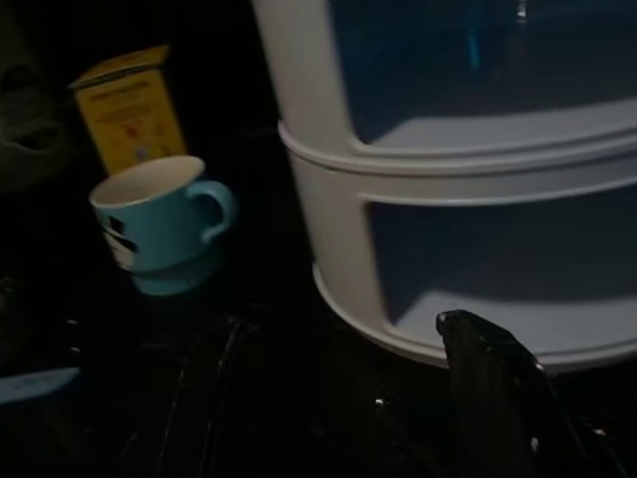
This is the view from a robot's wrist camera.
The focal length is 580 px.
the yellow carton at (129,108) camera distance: 44 cm
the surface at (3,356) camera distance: 37 cm
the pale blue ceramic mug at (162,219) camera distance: 39 cm
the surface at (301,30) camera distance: 24 cm
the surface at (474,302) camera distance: 30 cm
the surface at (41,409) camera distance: 33 cm
